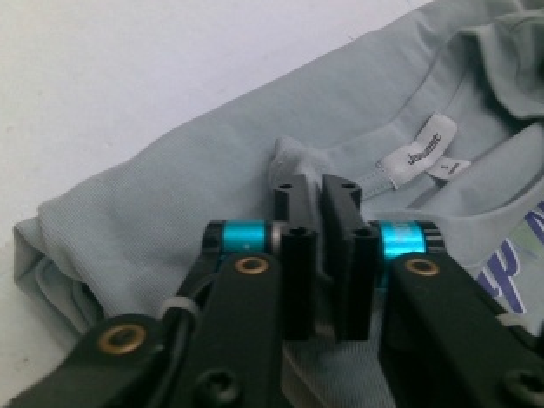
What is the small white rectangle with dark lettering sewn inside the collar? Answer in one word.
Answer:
Label
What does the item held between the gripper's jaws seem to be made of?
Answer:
Soft grey fabric
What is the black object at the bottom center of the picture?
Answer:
A robot gripper
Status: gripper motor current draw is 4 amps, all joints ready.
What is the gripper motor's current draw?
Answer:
The gripper motor is drawing 4 amps.
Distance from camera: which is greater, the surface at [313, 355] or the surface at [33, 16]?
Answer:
surface at [33, 16]
